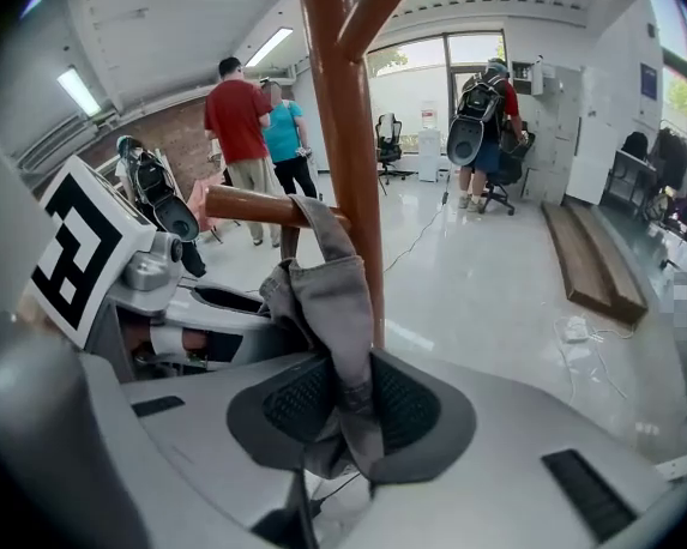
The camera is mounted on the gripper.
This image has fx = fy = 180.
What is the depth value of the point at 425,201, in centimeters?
211.1 cm

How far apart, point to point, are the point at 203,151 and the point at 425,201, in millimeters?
4059 mm

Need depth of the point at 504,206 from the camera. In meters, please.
1.652 m

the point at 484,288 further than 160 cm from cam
nope

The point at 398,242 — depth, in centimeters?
157.4 cm

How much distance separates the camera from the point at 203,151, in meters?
2.551 m

